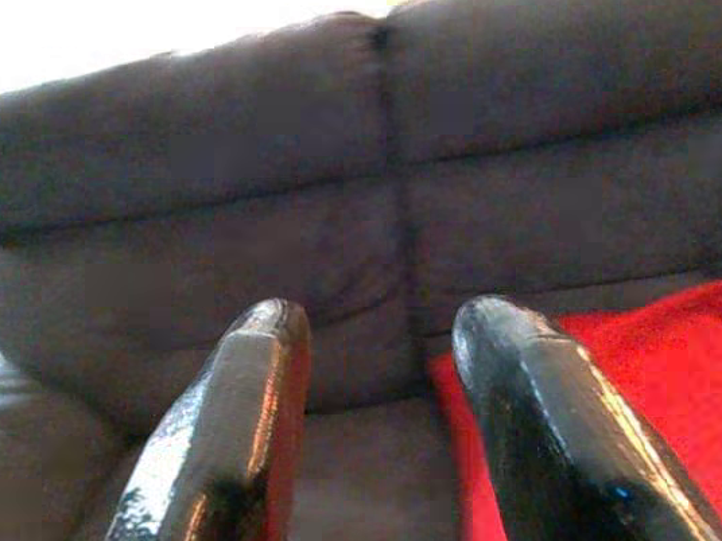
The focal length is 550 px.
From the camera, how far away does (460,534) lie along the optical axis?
50.3cm

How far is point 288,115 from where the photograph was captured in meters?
0.654

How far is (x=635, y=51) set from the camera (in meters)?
0.608

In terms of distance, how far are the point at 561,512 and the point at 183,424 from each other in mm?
44

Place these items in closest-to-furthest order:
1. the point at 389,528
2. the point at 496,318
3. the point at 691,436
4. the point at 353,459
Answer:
the point at 496,318
the point at 691,436
the point at 389,528
the point at 353,459

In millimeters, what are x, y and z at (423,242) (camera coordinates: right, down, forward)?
(79, -34, 691)

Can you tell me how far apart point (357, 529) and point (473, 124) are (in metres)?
0.464

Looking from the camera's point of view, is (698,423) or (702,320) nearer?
(698,423)

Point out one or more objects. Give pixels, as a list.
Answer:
- red pillow [640,408]

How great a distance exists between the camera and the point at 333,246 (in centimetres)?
68.9

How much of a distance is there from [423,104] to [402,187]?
0.103 m

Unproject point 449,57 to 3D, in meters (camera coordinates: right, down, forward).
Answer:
(0.101, -0.243, 0.632)

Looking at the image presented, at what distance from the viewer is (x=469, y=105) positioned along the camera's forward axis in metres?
0.645

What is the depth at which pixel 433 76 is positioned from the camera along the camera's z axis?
63.9 cm

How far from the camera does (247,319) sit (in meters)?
0.087

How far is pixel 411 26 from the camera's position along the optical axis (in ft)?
2.111

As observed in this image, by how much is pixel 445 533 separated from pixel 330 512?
0.383ft

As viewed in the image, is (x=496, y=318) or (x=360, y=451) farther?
(x=360, y=451)
